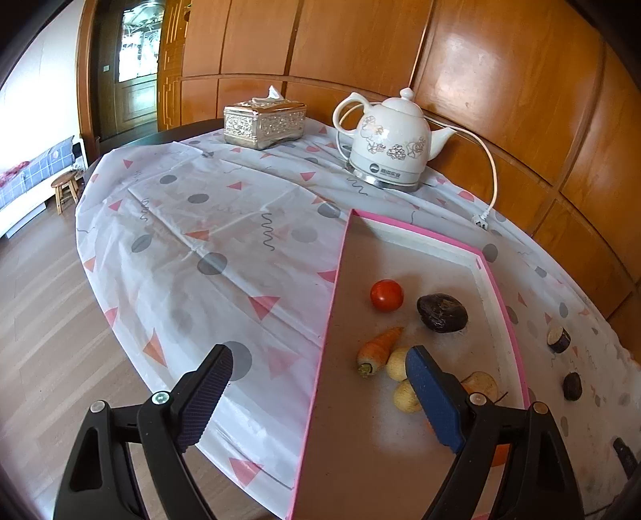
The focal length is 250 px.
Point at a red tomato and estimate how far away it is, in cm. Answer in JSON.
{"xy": [387, 295], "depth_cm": 20.1}
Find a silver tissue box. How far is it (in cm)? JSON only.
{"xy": [265, 122], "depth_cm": 42.5}
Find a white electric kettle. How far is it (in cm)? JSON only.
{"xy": [391, 144], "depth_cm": 35.9}
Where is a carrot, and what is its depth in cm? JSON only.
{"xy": [379, 350], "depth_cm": 16.5}
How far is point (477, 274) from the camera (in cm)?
27.1
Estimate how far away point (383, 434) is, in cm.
14.0
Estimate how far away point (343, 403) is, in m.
0.153
